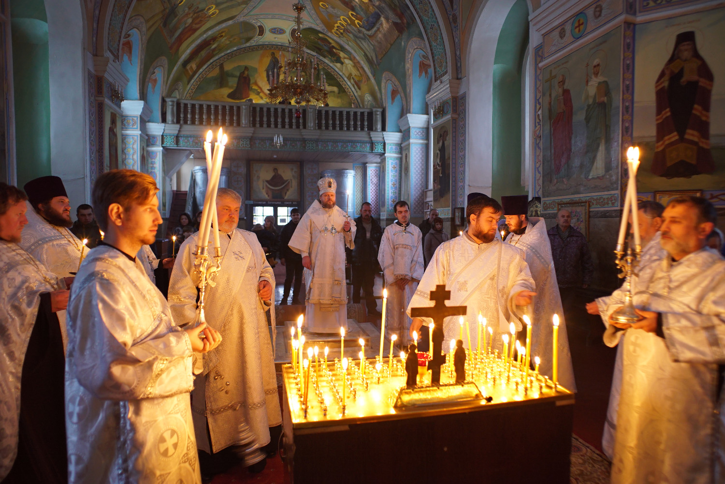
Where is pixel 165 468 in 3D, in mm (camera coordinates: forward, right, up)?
(1538, -675, -775)

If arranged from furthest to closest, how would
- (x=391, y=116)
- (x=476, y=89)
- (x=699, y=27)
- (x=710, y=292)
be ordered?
(x=391, y=116), (x=476, y=89), (x=699, y=27), (x=710, y=292)

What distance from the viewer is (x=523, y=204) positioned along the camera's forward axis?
13.7 feet

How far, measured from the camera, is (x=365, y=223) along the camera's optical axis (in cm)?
748

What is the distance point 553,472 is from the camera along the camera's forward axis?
5.99ft

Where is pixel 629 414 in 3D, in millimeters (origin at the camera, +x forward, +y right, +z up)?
(2215, 1315, -851)

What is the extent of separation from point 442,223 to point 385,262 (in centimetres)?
222

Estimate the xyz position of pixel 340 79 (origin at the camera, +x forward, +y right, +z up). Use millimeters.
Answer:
(17984, -881, 6505)

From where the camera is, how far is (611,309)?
7.34 ft

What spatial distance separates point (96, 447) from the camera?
1.51 m

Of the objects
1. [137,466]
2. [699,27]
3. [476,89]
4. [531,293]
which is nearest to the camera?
[137,466]

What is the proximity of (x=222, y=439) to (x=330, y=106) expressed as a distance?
52.0ft

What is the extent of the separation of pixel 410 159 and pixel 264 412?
11666 millimetres

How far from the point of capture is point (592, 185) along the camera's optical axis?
227 inches

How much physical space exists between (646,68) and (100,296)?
239 inches

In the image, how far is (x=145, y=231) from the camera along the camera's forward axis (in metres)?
1.57

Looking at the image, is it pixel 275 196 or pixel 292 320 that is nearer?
pixel 292 320

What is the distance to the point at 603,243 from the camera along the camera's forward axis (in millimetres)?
5676

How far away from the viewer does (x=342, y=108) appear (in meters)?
15.8

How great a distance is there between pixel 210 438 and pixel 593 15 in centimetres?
631

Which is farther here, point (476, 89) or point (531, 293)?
point (476, 89)

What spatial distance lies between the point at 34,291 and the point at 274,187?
602 inches

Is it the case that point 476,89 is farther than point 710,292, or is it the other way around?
point 476,89
